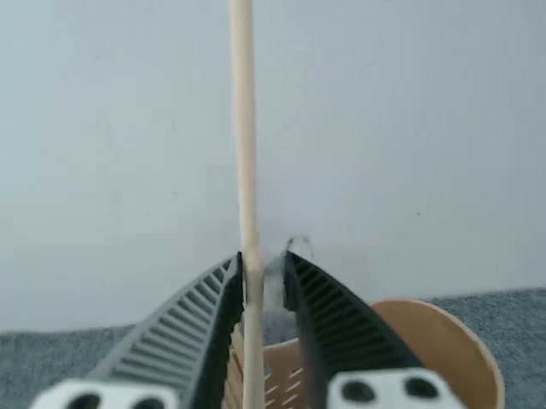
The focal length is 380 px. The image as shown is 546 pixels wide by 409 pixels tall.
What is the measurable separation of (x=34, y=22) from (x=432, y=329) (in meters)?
0.29

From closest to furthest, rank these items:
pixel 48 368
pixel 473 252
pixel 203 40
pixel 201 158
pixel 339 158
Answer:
pixel 203 40, pixel 201 158, pixel 339 158, pixel 48 368, pixel 473 252

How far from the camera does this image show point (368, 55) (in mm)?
286

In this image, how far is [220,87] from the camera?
27.0 cm

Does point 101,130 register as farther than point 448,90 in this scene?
No

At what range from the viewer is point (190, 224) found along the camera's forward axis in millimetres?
328

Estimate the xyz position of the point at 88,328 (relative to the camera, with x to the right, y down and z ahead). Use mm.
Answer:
(-172, 116, 364)

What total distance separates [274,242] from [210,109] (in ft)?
0.47

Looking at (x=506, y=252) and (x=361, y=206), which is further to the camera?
(x=506, y=252)

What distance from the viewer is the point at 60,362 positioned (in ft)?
1.20

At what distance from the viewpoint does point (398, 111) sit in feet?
1.04

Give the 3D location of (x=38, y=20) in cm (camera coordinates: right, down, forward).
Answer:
(-13.4, -10.7, 22.2)

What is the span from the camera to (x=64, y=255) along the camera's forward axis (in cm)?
31.3

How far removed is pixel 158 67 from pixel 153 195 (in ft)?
0.32

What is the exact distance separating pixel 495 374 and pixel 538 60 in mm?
271

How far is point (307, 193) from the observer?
343 mm

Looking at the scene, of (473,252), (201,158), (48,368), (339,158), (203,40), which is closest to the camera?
(203,40)

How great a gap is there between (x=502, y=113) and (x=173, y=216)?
30.1 centimetres

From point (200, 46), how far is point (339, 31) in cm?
9.8

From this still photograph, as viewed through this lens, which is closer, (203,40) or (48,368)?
(203,40)

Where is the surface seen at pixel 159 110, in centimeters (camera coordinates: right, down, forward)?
(-7.7, -6.6, 26.9)

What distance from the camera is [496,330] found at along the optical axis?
0.46 meters

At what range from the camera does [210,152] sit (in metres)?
0.30
